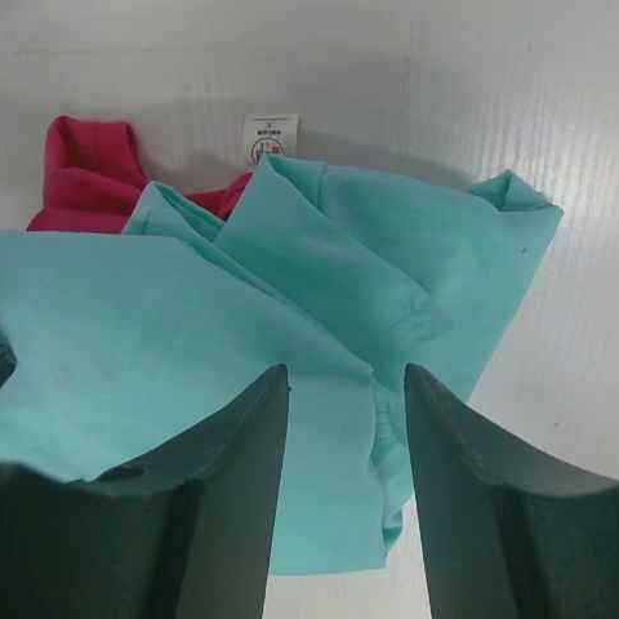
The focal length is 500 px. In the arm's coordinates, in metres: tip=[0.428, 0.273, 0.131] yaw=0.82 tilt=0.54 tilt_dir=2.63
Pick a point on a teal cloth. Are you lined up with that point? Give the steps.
Teal cloth: pixel (341, 274)
Going straight down, the gripper lands at: (354, 348)
Offset right in the image ≈ -0.009 m
Offset up in the image ≈ 0.018 m
Image right, in the arm's axes = (cos(yaw), sin(yaw)) = (cos(0.82), sin(0.82)) = (0.682, 0.731)
Image up, in the arm's axes = (-sin(yaw), cos(yaw)) = (-0.731, 0.682)
Move = offset right · image right + offset up · image up = -0.009 · (0.682, 0.731) + 0.018 · (-0.731, 0.682) = (-0.019, 0.006) m
New position = tip + move = (0.428, 0.273) + (-0.019, 0.006) = (0.409, 0.279) m
Distance to move = √((-0.019)² + 0.006²) = 0.01992 m
Lined up (within 0.02 m)? 0.01992 < 0.02, so yes
